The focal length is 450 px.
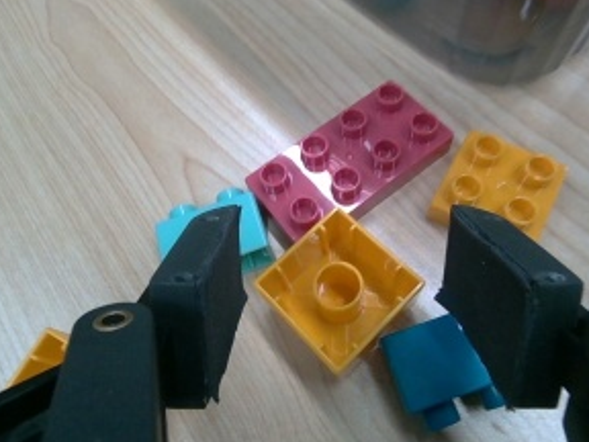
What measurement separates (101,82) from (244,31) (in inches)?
2.50

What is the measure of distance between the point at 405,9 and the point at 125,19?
0.409ft

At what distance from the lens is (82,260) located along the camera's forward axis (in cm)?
15.1

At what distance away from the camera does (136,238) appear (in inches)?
5.99

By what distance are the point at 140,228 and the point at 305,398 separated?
0.08 meters

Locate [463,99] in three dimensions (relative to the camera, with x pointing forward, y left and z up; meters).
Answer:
(0.159, -0.061, 0.044)

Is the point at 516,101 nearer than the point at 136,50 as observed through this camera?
Yes

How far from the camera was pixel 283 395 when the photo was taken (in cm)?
12.5

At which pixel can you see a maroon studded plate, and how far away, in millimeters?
(350, 160), 142 millimeters

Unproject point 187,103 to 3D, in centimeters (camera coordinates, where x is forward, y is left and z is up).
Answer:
(17.5, 4.2, 4.6)

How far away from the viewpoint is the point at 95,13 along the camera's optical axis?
0.672 ft

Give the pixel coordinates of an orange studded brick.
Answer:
(497, 183)

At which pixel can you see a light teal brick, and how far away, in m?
(252, 230), 0.130 m

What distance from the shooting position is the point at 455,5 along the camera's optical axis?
138mm

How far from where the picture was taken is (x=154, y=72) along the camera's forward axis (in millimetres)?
184

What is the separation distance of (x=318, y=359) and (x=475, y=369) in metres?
0.04

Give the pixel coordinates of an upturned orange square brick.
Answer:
[340,299]

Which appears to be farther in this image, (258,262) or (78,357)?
(258,262)

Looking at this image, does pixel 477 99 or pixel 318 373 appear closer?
pixel 318 373

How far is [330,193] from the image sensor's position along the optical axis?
5.42 inches

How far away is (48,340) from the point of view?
115mm
